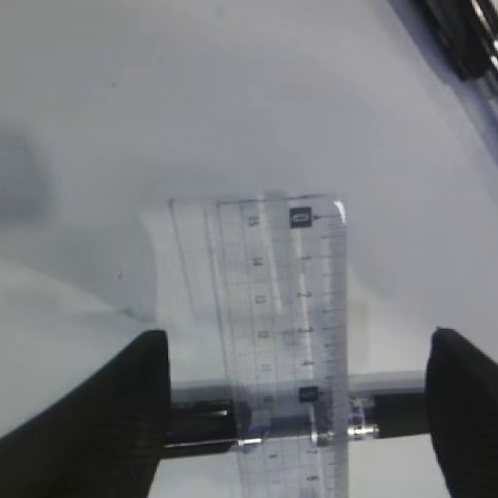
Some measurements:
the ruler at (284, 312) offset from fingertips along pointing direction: 23 millimetres
